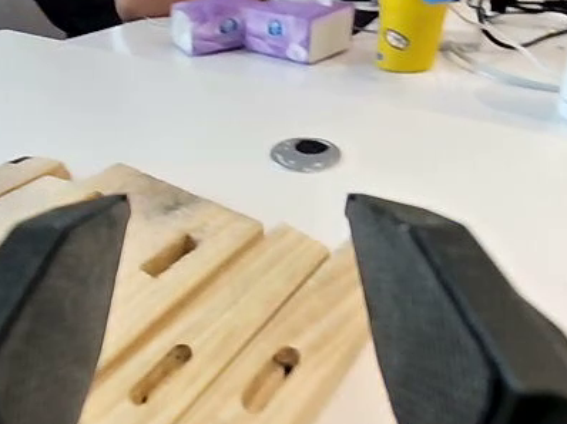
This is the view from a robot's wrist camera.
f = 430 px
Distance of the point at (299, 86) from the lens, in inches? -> 19.5 in
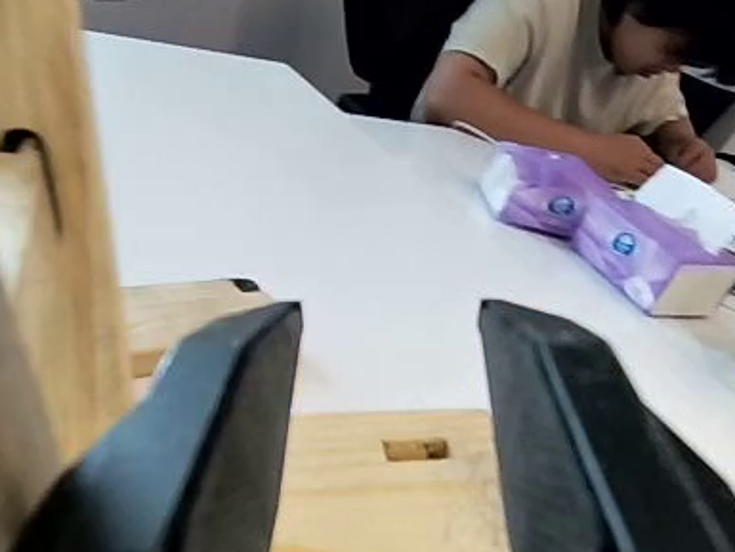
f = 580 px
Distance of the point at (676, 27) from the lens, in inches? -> 34.6 in
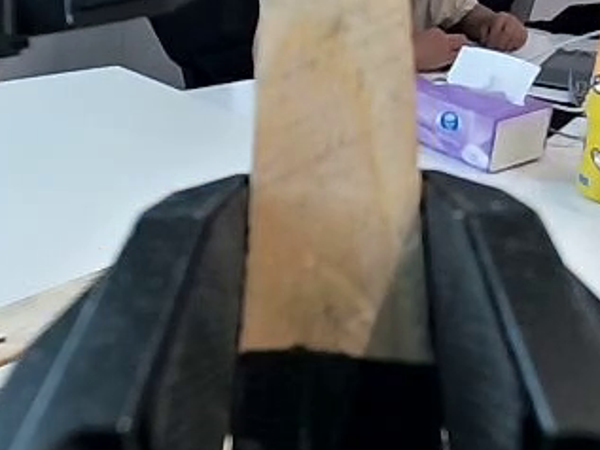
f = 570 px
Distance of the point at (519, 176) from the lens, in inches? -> 22.6 in
